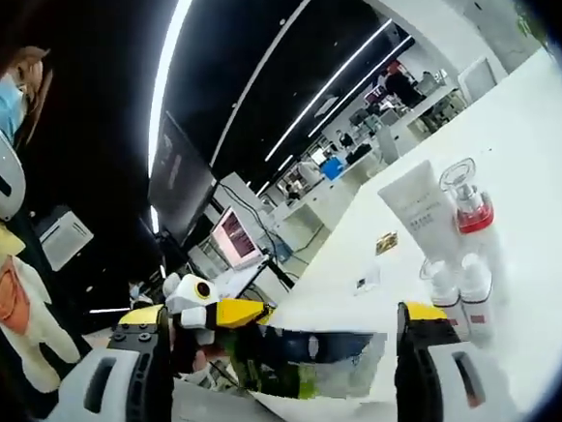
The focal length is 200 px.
- What's the range from the camera to the white tube @ column 422, row 209 (meters)? Leave out the unit.
= 0.16
- need distance the white tube @ column 422, row 209 to the surface at column 254, row 61
(in meters) Leave out the unit.
= 3.06
- Is the surface at column 238, row 187 at a shallower depth than the surface at column 268, row 65? Return a boolean.
= False
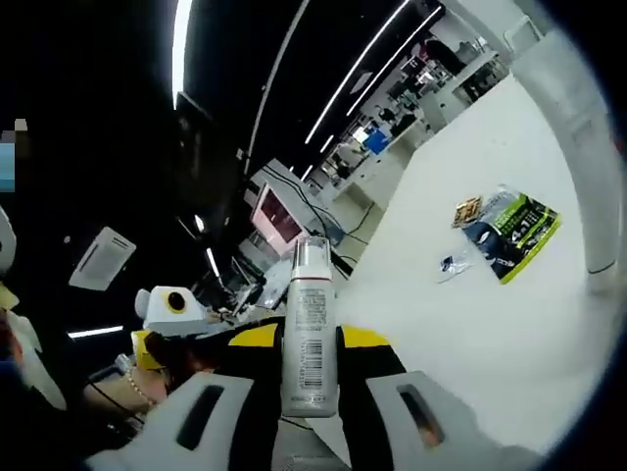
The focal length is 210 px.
- What's the range from the camera to the surface at column 416, row 74 (meters)? Leave out the unit.
= 3.17
- need distance the surface at column 411, row 284 to the surface at column 416, row 74
(in meters) Leave out the unit.
= 5.25
- Is the surface at column 351, row 157 at a shallower depth than the surface at column 411, row 284? Return a boolean.
= False
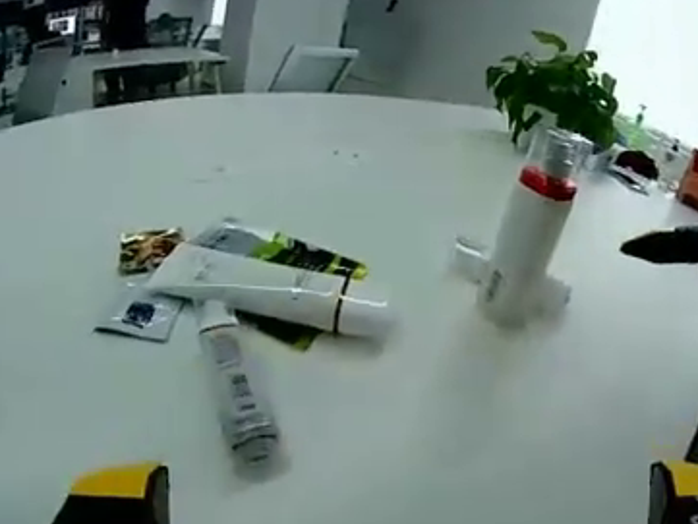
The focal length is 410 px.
- What's the range from the camera to the white pump bottle @ column 526, row 232 (meters)? Leave out the unit.
= 0.29
- need distance the slim silver tube @ column 236, row 395 to the surface at column 134, row 240
(in meters) Leave out the unit.
= 0.24
- Is the white tube @ column 269, row 292 at a shallower depth than the potted plant @ column 561, row 97? Return a boolean.
= True
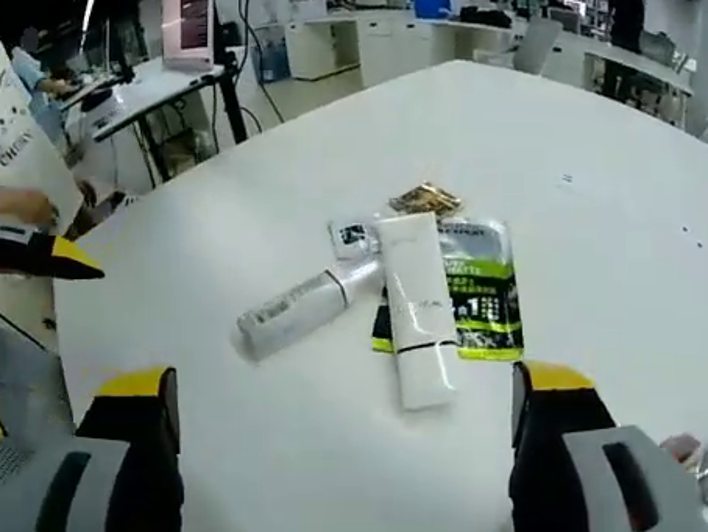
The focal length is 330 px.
- What's the range from the camera to the surface at column 417, row 359 (meters)? Leave out the unit.
= 0.21
- need distance the large tube @ column 418, row 301 to the surface at column 417, row 359
(in meters) Leave out the unit.
= 0.05
- Is the surface at column 269, row 286 at a shallower depth than the surface at column 61, row 197? Return a boolean.
= True
